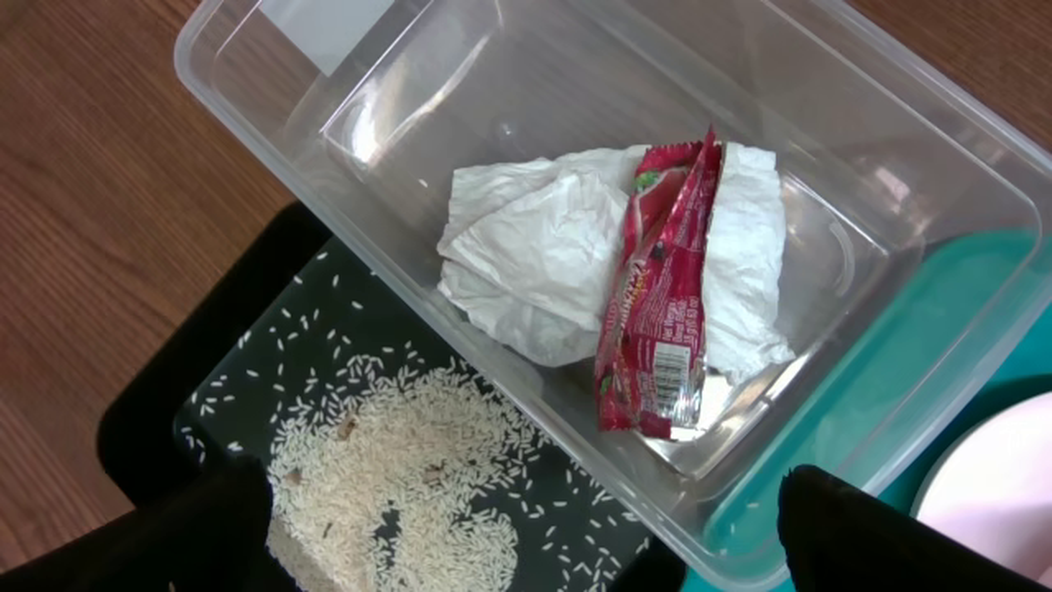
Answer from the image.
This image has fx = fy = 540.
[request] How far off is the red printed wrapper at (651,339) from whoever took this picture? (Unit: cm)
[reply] About 24 cm from the camera.
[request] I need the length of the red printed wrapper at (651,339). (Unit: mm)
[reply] I make the red printed wrapper at (651,339) about 128 mm.
